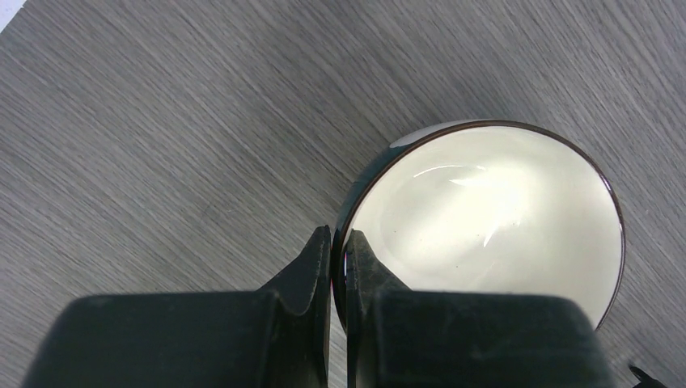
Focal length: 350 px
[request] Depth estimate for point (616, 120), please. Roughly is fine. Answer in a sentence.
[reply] I'd say 185 mm.
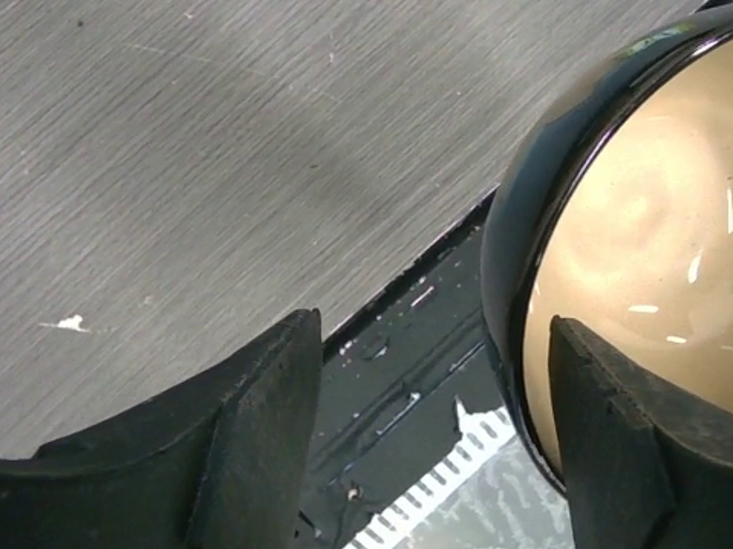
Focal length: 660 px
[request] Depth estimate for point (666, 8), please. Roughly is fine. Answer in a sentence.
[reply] I'd say 371 mm.
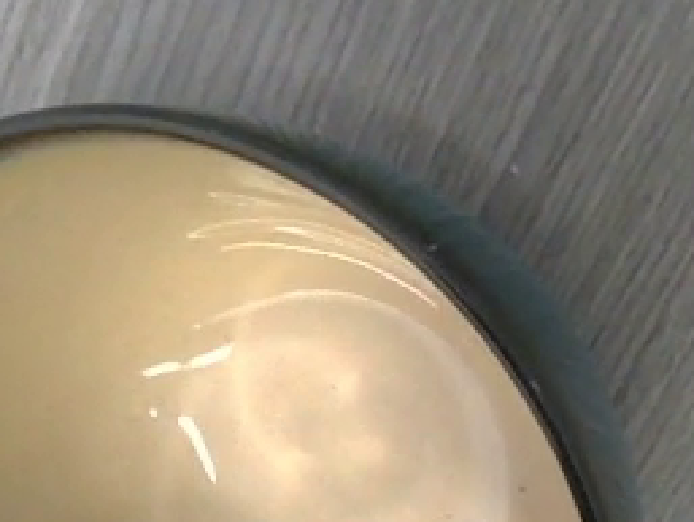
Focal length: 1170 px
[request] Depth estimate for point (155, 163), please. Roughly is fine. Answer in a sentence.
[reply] I'd say 176 mm.
